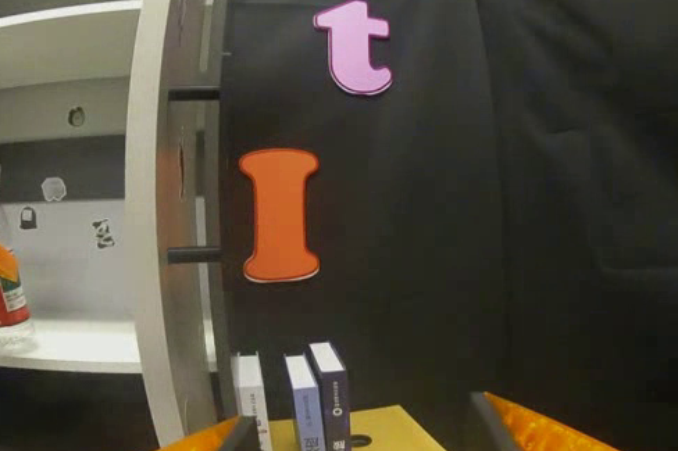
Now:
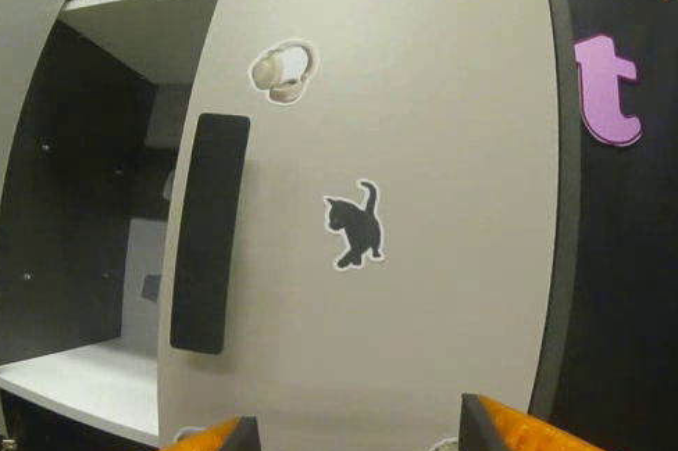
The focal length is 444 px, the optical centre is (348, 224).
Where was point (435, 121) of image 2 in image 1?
hidden
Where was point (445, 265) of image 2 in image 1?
hidden
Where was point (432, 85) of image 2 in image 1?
hidden
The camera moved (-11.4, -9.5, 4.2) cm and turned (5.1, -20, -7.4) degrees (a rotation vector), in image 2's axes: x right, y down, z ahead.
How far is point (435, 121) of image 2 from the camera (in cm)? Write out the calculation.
Same point in image 1: hidden, so can't triangulate
Depth by eye ≈ 39.7 cm
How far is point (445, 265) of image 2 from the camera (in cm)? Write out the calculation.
Same point in image 1: hidden, so can't triangulate
Depth by eye ≈ 38.3 cm
